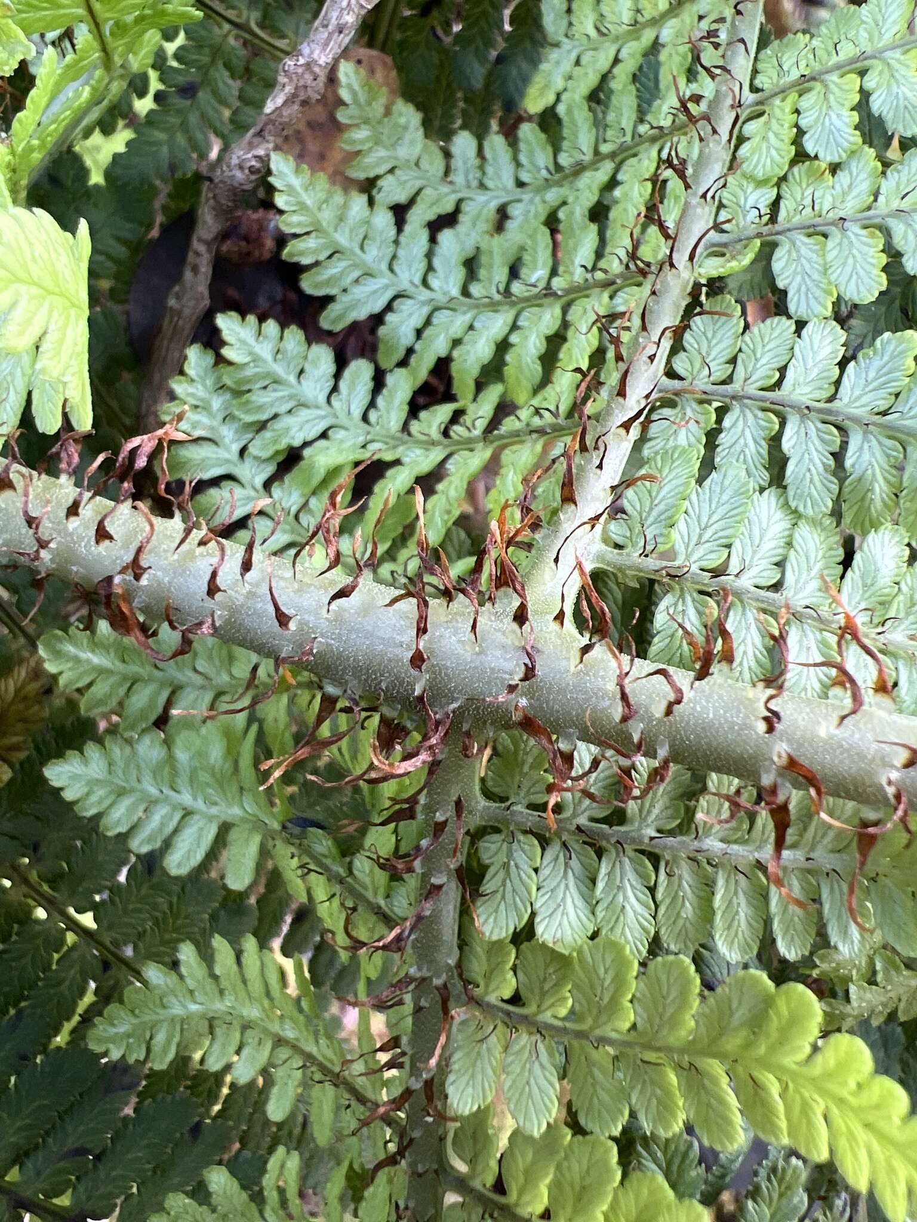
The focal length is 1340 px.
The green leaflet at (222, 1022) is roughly 0.022 m across.
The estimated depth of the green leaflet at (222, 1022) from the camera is 0.208 m.
